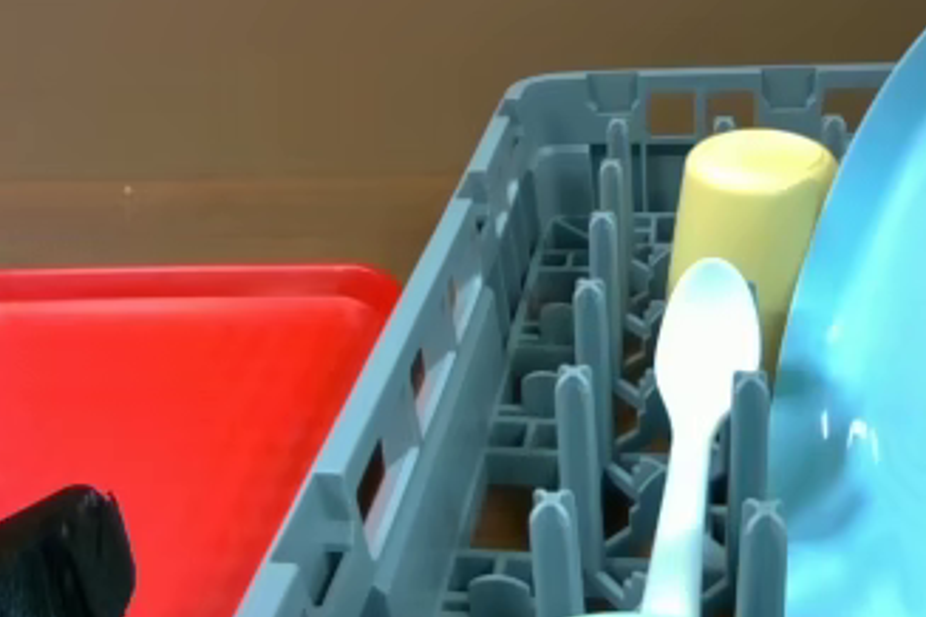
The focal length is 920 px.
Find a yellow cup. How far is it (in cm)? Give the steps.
Pixel: (760, 171)
Edge pixels: (676, 222), (804, 262)
Size in pixels = sqrt((804 - 676)**2 + (262 - 222)**2) = 134 px
Physical size ~ 4.6 cm
Depth = focal length * physical size / size in pixels = 920 * 4.6 / 134 = 31.6 cm
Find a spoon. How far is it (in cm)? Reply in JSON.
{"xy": [709, 346], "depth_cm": 28.3}
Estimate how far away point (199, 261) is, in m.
0.548
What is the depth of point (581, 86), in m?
0.489
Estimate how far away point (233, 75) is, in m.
0.640
